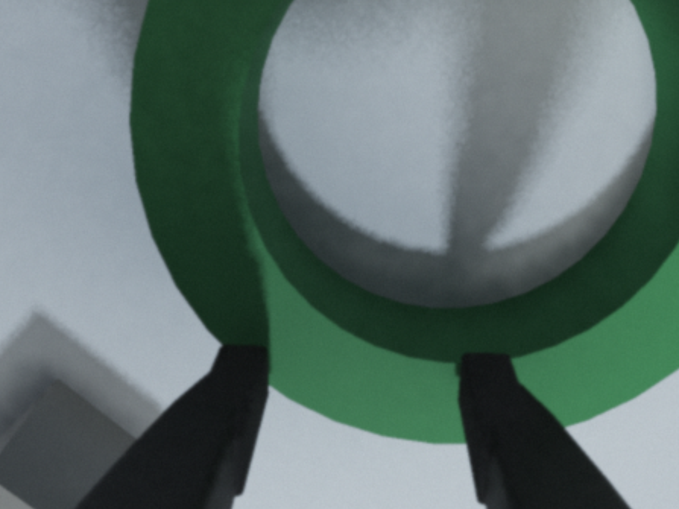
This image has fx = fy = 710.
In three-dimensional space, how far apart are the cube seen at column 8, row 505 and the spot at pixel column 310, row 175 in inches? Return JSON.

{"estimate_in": 3.2}

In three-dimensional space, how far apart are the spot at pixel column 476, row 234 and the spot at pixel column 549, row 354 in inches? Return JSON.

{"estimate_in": 1.2}

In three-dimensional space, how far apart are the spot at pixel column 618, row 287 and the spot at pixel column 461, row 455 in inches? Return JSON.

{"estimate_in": 2.3}

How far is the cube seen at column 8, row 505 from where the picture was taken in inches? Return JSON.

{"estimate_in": 5.0}

